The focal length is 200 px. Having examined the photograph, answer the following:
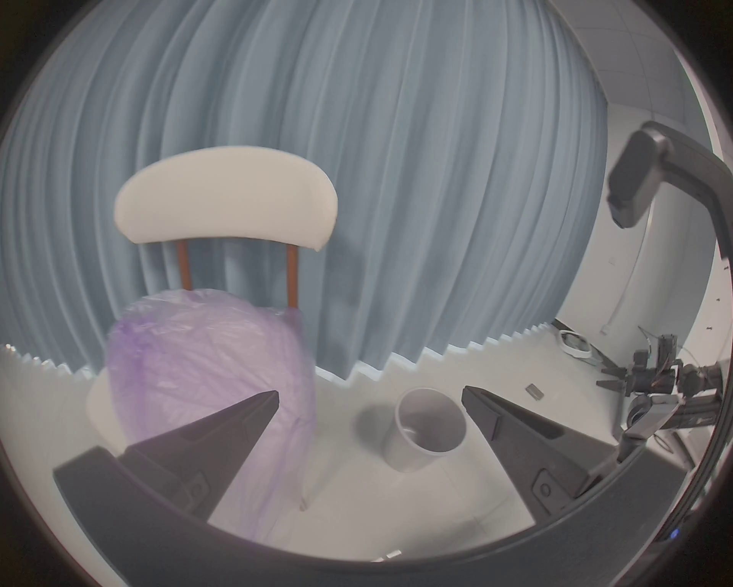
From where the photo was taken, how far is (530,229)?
34.26 inches

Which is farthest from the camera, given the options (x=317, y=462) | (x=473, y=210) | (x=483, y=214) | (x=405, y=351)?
(x=405, y=351)

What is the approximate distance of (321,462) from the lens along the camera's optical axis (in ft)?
1.67

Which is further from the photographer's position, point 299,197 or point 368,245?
point 368,245

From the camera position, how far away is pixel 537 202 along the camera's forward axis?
79.3cm

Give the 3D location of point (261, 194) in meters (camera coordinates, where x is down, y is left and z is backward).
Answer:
(-0.188, 0.200, -0.324)

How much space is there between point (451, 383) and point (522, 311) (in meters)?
0.88

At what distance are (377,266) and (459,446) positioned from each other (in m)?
0.61

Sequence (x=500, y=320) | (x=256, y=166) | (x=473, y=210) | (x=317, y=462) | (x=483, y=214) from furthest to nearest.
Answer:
(x=500, y=320), (x=483, y=214), (x=473, y=210), (x=317, y=462), (x=256, y=166)

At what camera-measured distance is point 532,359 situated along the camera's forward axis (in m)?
1.17

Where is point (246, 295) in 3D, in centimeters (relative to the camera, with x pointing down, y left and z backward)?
(0.6, 35.2, -52.9)

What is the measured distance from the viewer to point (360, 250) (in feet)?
1.90

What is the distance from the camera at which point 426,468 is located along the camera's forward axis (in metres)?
0.54

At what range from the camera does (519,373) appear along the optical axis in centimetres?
102.9

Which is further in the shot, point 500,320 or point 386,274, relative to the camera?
point 500,320

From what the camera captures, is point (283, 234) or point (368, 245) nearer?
point (283, 234)

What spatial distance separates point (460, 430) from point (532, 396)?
804mm

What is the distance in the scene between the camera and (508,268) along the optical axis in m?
0.95

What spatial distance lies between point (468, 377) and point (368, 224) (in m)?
0.95

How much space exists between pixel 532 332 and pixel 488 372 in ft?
3.35

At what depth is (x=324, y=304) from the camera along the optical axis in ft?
2.29

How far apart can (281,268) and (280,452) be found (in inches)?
20.45

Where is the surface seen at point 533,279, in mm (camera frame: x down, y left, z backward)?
(-99, -1151, -1118)
